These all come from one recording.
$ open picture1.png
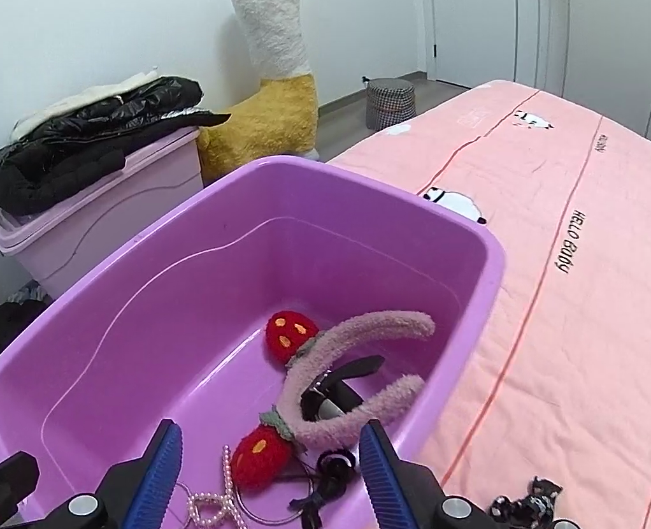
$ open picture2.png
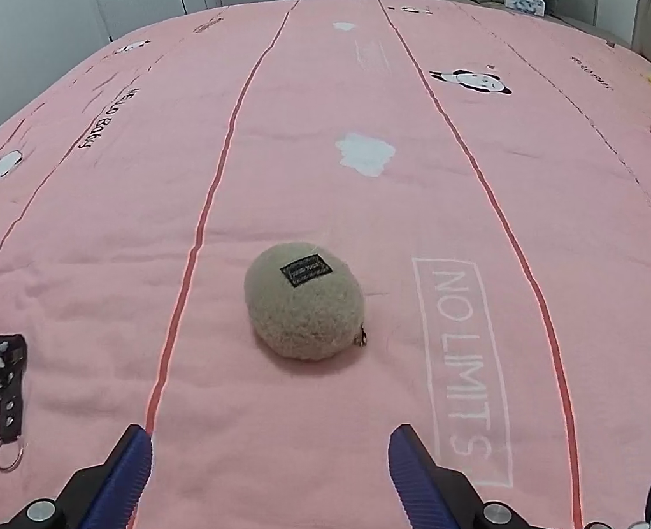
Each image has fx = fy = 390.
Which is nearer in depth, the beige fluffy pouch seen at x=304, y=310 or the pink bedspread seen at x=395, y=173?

the beige fluffy pouch

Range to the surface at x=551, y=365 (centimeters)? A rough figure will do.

21cm

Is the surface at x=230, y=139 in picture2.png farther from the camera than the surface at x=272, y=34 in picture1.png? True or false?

false

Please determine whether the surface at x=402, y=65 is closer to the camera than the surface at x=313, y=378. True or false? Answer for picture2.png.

false

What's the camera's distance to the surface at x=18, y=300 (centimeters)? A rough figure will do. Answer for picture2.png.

27cm

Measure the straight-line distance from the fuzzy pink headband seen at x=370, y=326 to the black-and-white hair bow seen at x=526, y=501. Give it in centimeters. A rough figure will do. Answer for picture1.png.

23cm

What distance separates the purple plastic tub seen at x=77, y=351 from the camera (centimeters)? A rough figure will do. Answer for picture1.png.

26cm

